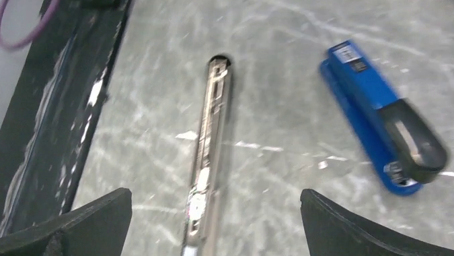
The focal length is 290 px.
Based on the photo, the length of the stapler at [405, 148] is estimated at 14.4 centimeters.
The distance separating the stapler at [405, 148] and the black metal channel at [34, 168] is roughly 37.8 centimeters.
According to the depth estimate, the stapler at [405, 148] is 22.0 centimeters from the camera.
